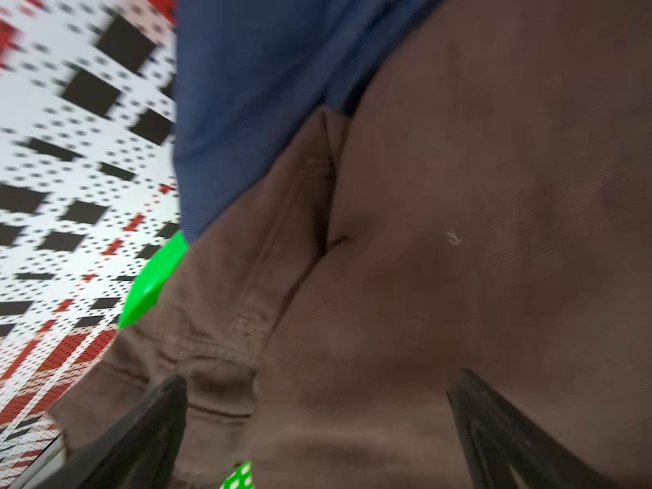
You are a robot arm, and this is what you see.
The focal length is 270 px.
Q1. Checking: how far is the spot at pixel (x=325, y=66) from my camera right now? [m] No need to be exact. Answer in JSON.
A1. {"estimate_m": 0.14}

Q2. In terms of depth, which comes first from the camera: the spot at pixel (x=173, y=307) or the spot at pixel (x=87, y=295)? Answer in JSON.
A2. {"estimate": "spot at pixel (x=173, y=307)"}

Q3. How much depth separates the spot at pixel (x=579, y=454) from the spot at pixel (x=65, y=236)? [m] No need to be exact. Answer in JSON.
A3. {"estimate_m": 0.08}

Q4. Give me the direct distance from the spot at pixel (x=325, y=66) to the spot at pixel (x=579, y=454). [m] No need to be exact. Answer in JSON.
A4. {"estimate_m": 0.19}

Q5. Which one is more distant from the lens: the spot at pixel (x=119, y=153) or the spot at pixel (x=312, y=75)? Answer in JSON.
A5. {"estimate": "spot at pixel (x=119, y=153)"}

